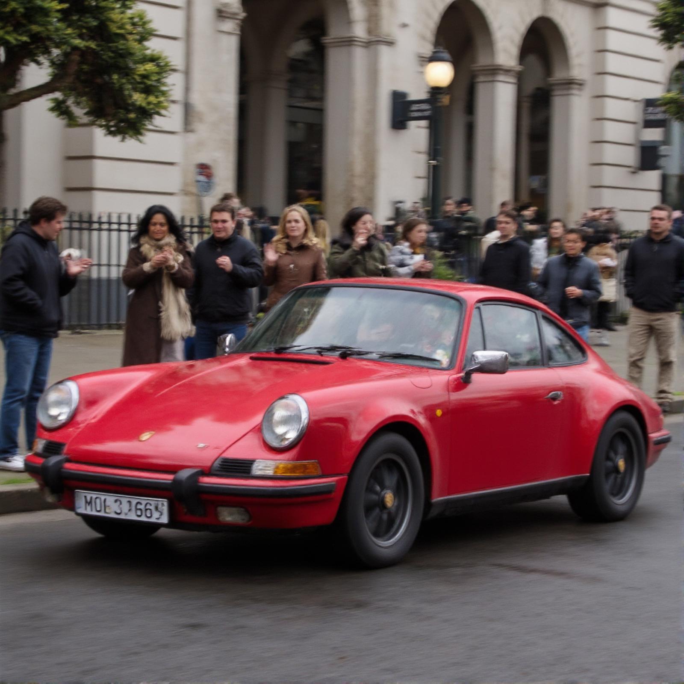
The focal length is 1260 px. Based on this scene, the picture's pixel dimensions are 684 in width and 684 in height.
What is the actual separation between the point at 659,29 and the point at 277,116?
838 centimetres

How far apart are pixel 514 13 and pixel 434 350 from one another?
21.9 meters

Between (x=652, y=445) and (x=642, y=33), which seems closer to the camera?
(x=652, y=445)

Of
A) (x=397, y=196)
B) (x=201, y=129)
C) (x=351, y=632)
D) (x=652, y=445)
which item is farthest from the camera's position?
(x=397, y=196)

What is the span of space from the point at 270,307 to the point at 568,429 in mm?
3518

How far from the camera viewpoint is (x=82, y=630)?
15.6 feet

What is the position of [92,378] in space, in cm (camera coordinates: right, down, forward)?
(-128, 19, 648)

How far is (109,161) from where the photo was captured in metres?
18.6

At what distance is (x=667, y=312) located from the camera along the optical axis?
12.3 meters

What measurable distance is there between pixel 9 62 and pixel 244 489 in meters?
11.5

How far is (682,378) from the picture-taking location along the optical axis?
52.9 ft

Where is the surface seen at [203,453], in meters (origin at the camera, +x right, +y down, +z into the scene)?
(-0.61, 0.49, 5.57)

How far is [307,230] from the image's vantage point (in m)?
9.67

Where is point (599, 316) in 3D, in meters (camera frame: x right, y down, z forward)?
(3.82, -0.37, 18.58)

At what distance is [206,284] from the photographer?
9391 millimetres

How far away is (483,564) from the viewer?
613cm

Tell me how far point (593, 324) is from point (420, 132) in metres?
7.36

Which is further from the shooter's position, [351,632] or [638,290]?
[638,290]

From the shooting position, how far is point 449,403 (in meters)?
6.23

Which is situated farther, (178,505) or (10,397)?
(10,397)

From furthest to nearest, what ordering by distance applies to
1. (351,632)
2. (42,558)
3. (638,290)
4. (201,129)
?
(201,129), (638,290), (42,558), (351,632)

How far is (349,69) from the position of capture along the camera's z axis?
916 inches

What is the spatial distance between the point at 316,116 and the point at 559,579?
2396 centimetres
